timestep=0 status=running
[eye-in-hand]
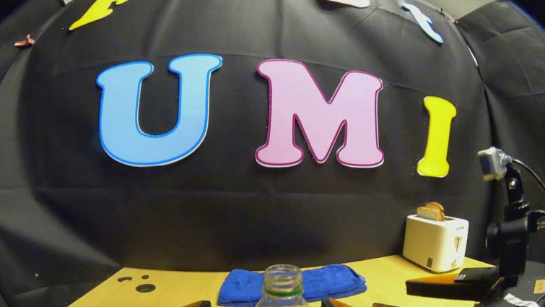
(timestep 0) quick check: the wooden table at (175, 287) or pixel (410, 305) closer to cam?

Pixel (410, 305).

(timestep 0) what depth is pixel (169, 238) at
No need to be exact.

Roughly 51 cm.

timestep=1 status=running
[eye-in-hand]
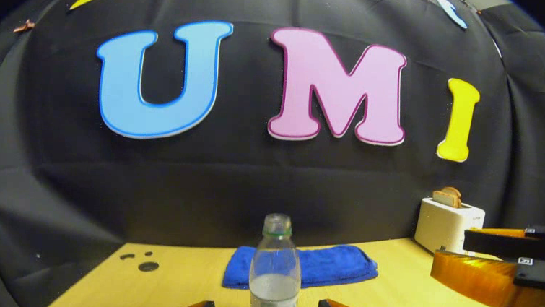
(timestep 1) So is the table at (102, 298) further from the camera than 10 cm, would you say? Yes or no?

Yes.

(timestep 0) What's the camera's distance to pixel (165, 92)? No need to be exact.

Roughly 51 cm.

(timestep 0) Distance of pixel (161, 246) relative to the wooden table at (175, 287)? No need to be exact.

Roughly 13 cm.

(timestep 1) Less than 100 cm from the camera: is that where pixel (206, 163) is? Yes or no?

Yes.

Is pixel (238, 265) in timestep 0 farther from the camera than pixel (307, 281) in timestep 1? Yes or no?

Yes.

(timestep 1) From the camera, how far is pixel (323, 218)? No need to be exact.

Roughly 56 cm.

